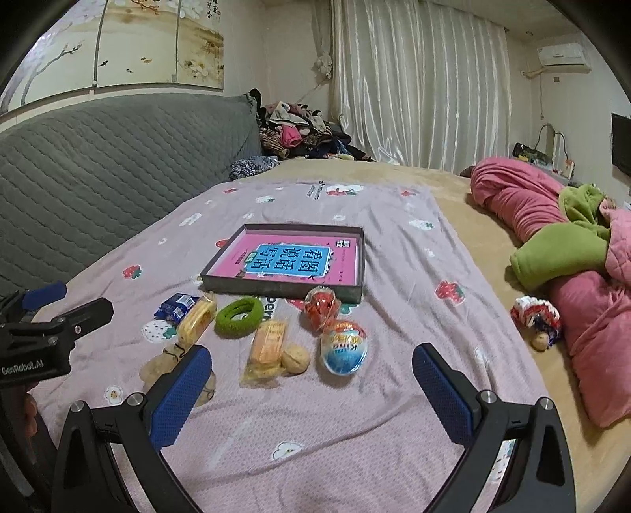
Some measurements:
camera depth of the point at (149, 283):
45 centimetres
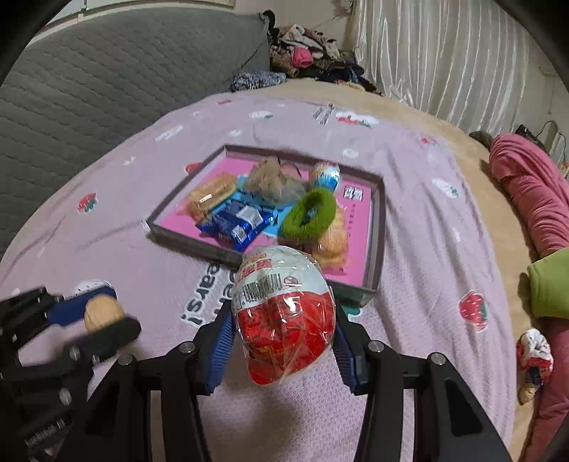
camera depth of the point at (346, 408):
15 centimetres
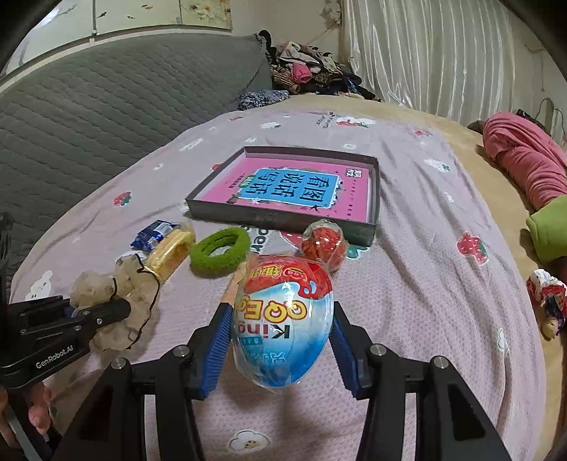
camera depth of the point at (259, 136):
62 centimetres
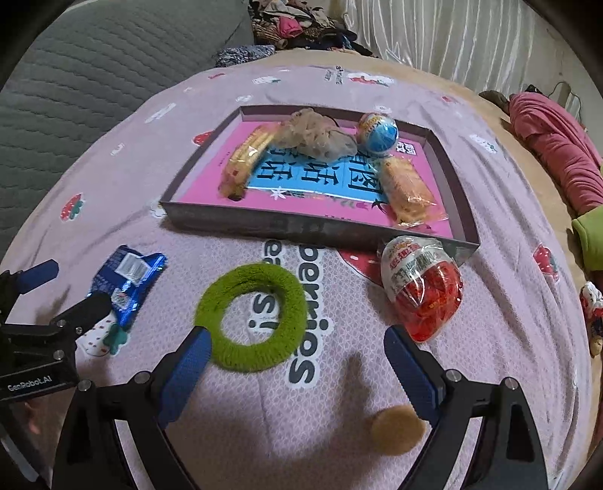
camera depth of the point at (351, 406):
12 centimetres
